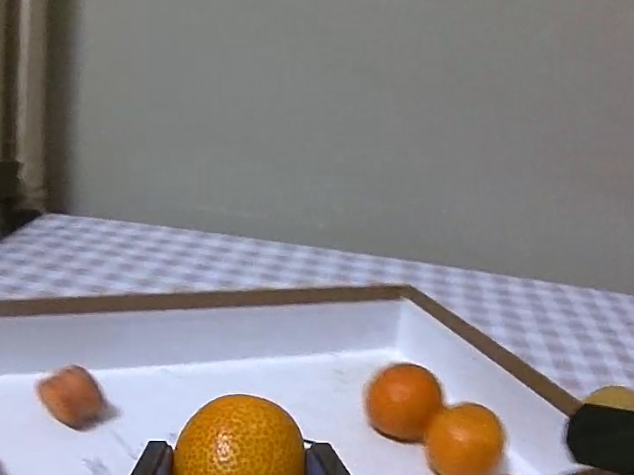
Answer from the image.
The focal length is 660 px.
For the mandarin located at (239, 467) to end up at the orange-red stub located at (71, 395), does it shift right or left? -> left
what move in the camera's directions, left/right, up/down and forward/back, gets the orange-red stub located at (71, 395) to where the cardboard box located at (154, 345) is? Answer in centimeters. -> right by 3.1 cm, then up by 1.9 cm, then forward by 7.1 cm
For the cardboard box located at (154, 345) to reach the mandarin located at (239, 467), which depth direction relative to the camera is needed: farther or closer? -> closer
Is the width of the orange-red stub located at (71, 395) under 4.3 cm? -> yes
